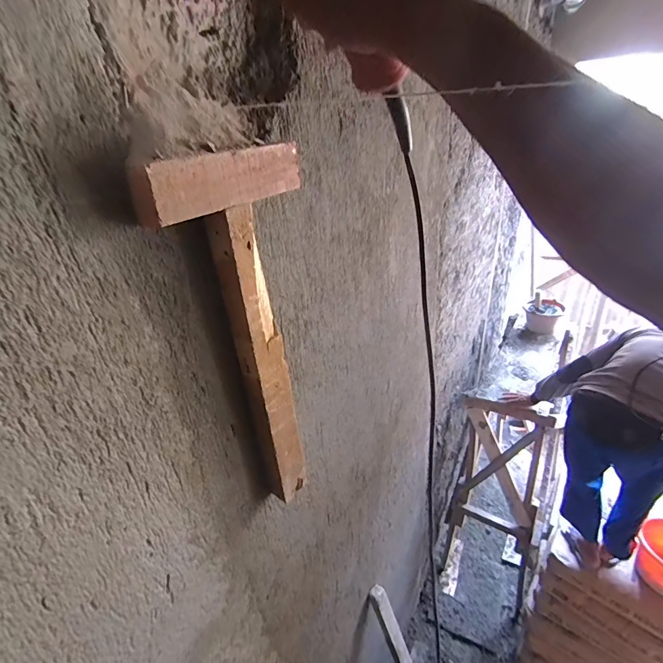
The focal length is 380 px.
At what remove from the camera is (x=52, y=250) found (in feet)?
1.056

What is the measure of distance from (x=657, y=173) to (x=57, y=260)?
437mm

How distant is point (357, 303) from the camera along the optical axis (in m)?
0.824

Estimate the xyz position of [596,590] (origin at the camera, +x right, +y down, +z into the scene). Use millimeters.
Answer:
(1124, 1098, 1609)

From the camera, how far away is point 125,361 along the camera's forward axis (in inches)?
15.62

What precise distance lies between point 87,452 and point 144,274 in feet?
0.622

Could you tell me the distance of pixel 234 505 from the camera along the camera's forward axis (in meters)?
0.607

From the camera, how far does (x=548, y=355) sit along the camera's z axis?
7.205 feet

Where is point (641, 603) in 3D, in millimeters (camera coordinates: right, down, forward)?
(1250, 1097, 1527)

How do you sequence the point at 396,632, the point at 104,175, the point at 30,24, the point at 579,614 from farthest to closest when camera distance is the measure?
the point at 579,614, the point at 396,632, the point at 104,175, the point at 30,24

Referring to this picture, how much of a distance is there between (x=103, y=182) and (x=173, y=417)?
0.272 meters

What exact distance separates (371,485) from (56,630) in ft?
2.800

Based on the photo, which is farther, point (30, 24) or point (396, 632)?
point (396, 632)

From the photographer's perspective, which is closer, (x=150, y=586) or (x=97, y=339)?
(x=97, y=339)

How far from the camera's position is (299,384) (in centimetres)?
69.7

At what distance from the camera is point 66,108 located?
31.0 cm

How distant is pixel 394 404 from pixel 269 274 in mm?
770

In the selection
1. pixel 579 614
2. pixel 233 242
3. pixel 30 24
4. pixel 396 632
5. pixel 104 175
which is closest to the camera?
pixel 30 24

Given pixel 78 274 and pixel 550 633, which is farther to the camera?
pixel 550 633

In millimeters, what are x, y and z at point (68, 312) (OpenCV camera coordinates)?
(-238, -17, 342)

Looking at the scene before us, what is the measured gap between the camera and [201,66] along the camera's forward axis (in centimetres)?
43.5

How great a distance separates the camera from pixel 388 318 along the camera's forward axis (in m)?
1.002

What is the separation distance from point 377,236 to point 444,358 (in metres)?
0.806
